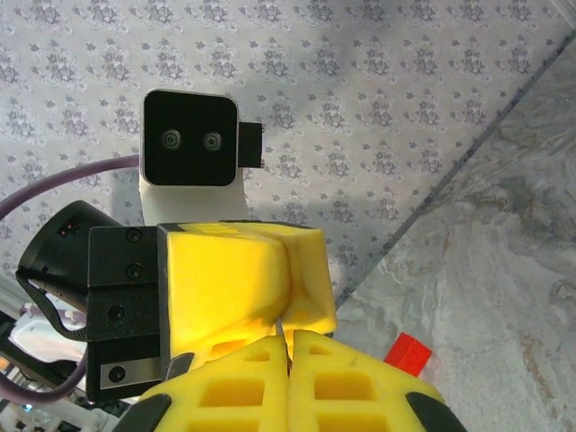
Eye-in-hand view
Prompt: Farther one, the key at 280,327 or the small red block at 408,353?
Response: Probably the small red block.

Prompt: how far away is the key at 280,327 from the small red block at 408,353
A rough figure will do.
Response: 15 inches

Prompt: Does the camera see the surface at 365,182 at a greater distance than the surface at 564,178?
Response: Yes.

